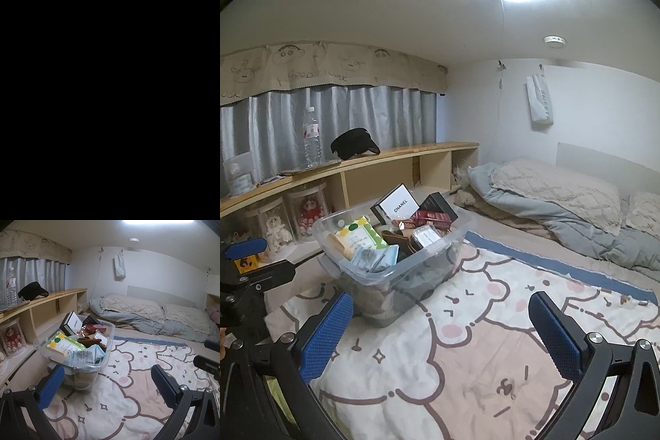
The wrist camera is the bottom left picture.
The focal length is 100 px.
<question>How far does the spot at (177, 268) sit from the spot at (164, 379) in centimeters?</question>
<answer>166.5 cm</answer>
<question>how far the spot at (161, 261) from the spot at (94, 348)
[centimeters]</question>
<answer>148.1 cm</answer>
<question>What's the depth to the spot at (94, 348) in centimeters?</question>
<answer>32.7 cm</answer>
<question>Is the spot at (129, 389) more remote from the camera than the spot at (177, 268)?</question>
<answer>no</answer>
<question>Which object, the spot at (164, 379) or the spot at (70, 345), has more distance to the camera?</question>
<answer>the spot at (70, 345)</answer>
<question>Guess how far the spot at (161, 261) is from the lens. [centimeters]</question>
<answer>108.5 cm</answer>
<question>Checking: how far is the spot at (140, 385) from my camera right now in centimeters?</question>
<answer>41.7 cm</answer>
